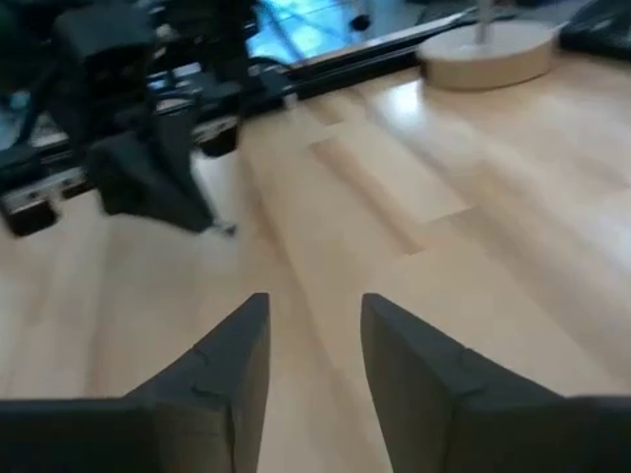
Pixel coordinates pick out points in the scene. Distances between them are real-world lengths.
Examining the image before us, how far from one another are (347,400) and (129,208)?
185 mm

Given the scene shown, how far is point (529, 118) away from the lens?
15.51 inches

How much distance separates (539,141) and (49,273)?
1.357 ft

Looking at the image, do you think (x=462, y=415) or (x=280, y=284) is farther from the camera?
(x=280, y=284)

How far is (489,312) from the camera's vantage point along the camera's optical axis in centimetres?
23.2

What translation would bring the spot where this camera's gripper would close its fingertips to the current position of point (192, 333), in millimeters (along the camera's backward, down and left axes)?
(-144, 40, 76)

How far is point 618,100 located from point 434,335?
0.415m

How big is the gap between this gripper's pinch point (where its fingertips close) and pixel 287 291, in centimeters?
16.2

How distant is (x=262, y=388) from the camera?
0.084m

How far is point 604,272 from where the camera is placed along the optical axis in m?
0.241

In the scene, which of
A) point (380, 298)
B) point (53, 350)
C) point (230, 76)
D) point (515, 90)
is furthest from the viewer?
point (230, 76)

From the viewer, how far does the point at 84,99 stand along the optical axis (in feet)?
0.817

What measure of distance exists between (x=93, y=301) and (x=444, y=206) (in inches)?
10.21

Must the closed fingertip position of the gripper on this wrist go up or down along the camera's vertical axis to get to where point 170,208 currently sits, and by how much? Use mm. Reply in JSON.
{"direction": "up", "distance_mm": 36}

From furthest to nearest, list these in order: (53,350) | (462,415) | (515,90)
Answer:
(515,90) > (53,350) > (462,415)

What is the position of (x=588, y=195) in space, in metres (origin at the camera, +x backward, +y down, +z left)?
(-0.296, -0.027, -0.179)

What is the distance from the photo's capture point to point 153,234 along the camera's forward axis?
1.150 ft

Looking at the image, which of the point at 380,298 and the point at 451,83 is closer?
the point at 380,298

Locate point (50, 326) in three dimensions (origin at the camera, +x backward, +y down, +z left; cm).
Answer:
(-27.8, 6.2, 18.2)

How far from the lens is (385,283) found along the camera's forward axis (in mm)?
261

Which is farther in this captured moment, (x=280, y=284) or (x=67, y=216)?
(x=67, y=216)

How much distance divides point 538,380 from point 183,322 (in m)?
0.193

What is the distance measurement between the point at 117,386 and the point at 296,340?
10.3 cm

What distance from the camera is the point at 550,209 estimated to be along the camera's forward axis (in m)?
0.290

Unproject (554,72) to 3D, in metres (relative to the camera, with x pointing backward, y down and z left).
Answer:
(-0.464, -0.170, -0.246)

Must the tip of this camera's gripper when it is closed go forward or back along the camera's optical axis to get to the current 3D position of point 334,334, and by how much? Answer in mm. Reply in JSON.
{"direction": "forward", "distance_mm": 126}

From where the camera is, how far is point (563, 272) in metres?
0.246
